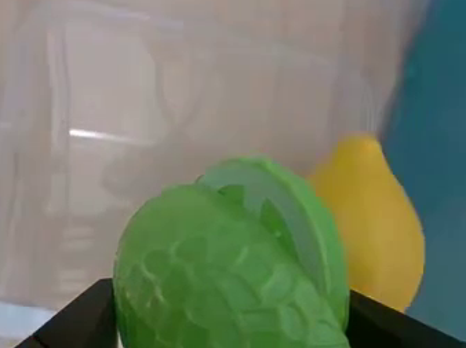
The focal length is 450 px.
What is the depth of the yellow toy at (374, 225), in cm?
12.3
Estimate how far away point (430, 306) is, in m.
0.16
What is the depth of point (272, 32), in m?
0.15
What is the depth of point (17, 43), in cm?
14.5
